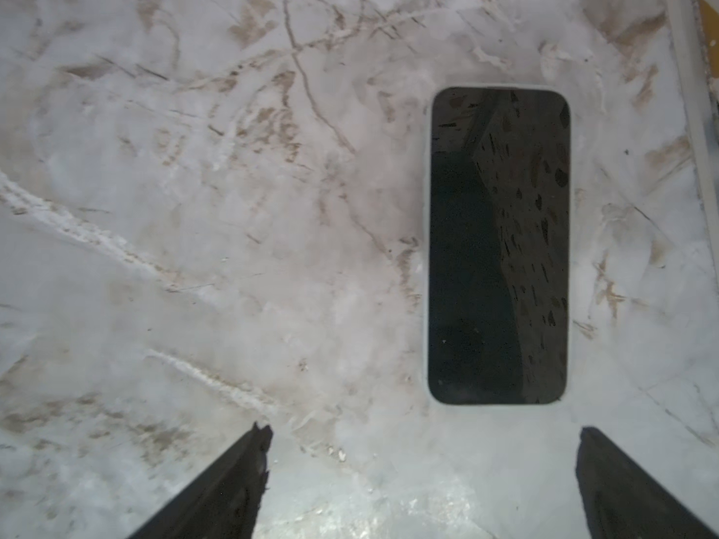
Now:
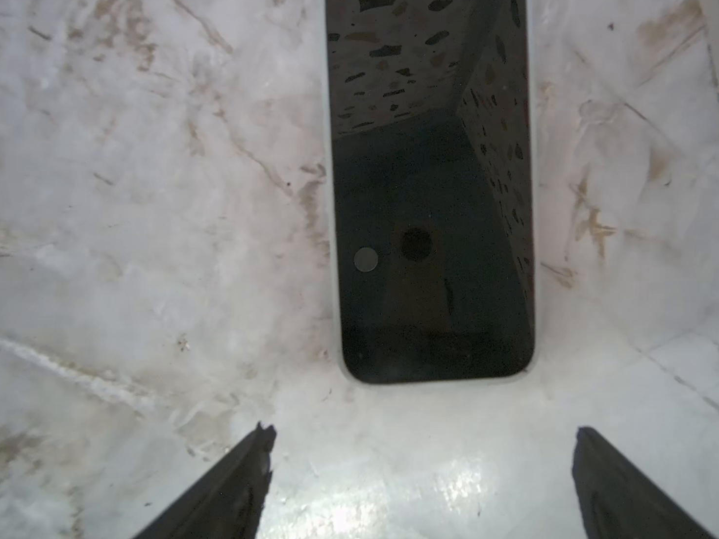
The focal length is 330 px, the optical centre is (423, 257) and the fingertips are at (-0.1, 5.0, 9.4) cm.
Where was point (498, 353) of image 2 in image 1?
[540, 386]
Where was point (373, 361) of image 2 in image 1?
[448, 387]
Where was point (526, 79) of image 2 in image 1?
[568, 190]
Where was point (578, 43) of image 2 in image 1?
[603, 162]
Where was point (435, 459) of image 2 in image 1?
[486, 464]
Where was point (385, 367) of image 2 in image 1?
[457, 392]
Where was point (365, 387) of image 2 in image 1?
[438, 406]
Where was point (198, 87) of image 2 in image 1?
[329, 176]
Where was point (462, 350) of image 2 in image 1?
[514, 382]
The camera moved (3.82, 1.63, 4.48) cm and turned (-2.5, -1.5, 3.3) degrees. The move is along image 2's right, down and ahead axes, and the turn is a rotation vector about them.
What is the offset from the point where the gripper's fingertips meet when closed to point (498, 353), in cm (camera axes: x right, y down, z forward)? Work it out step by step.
Match in image 1: (540, 386)
Lens distortion: small
With the camera's turn undone = (540, 386) rotated by (2.5, 1.5, -3.3) degrees = (555, 364)
Parallax in x = 555 - 498 = 57 px
Pixels from centre = 555 - 423 = 132 px
Depth = (focal length * move right - pixels from centre * move ahead) / parallax = (330 * 3.82 - 132 * 4.48) / 57 = (1260.6 - 591.36) / 57 = 669.24 / 57 = 11.7 cm
Right of the camera: about 2.7 cm
Down from the camera: about 3.2 cm
Offset = (right, down, depth) - fingertips = (2.7, 3.2, 11.7) - (-0.1, 5.0, 9.4) = (2.8, -1.8, 2.3) cm
If I closed now, would that point be between the fingertips? no
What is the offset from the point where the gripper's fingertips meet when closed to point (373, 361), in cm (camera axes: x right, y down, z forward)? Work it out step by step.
Match in image 1: (448, 387)
Lens distortion: small
With the camera's turn undone = (448, 387) rotated by (2.5, 1.5, -3.3) degrees = (463, 369)
Parallax in x = 463 - 373 = 90 px
Pixels from centre = 463 - 423 = 40 px
Depth = (focal length * move right - pixels from centre * move ahead) / parallax = (330 * 3.82 - 40 * 4.48) / 90 = (1260.6 - 179.2) / 90 = 1081.4 / 90 = 12.0 cm
Right of the camera: about -1.8 cm
Down from the camera: about 3.5 cm
Offset = (right, down, depth) - fingertips = (-1.8, 3.5, 12.0) - (-0.1, 5.0, 9.4) = (-1.7, -1.5, 2.6) cm
If I closed now, would that point be between the fingertips? no
